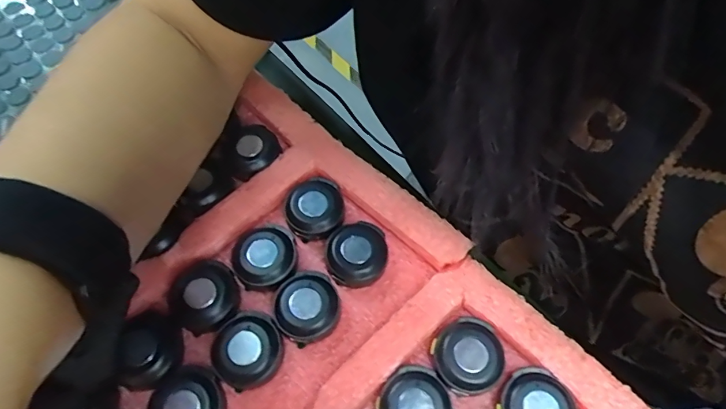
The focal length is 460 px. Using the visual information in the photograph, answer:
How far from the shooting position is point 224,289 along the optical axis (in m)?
0.206

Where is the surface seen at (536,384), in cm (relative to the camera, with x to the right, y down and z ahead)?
(7.0, 7.2, 18.6)

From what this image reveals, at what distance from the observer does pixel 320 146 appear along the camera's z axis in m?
0.240

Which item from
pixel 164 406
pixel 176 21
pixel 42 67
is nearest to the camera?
pixel 164 406

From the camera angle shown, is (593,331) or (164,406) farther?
(593,331)

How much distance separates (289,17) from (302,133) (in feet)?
0.190

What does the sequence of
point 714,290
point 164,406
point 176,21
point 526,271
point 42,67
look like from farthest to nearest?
1. point 42,67
2. point 526,271
3. point 176,21
4. point 164,406
5. point 714,290

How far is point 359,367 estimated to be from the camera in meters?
0.190

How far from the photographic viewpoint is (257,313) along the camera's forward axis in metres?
0.202

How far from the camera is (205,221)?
0.221 metres

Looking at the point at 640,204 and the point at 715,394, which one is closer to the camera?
the point at 640,204

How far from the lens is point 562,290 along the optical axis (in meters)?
0.260

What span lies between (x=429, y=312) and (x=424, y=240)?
0.033 meters

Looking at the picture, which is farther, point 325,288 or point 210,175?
point 210,175

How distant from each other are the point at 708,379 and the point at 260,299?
24.0cm

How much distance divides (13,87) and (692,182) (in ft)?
1.196

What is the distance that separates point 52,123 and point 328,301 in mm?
127

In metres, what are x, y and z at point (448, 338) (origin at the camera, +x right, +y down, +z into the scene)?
(0.036, 0.057, 0.197)

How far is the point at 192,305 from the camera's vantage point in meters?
0.202

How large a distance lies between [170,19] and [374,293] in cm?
15.3

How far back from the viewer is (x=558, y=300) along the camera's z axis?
0.865 ft

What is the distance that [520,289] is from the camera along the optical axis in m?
0.267

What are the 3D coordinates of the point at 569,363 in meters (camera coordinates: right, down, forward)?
(0.085, 0.065, 0.191)
